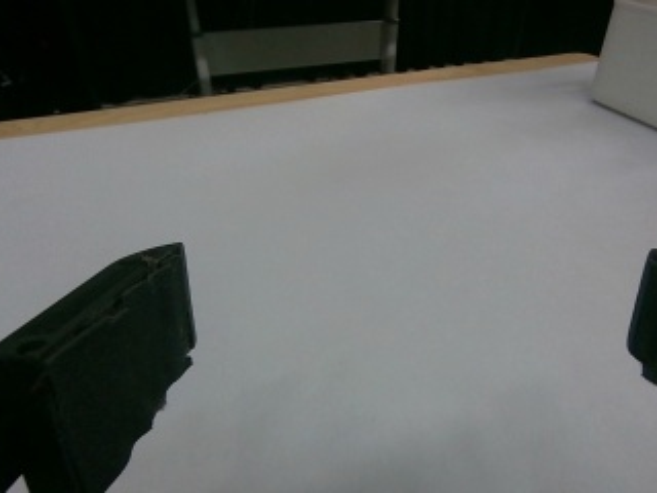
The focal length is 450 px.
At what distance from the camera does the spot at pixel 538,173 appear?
It's 32.0 cm away.

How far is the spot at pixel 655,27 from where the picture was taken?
35.5 cm, roughly.

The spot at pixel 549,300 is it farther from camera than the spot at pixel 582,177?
Nope

